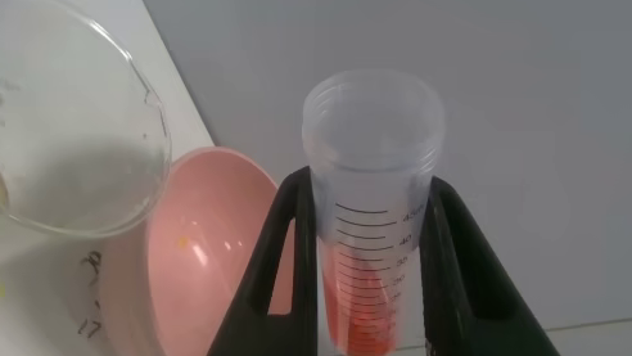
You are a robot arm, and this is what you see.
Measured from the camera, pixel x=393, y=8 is 286 millimeters away.
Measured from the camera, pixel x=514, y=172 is 302 millimeters away.
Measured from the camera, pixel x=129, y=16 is 321 millimeters away.
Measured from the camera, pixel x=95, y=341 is 221 millimeters away.
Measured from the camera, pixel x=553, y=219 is 307 millimeters away.
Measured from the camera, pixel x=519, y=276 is 331 millimeters away.
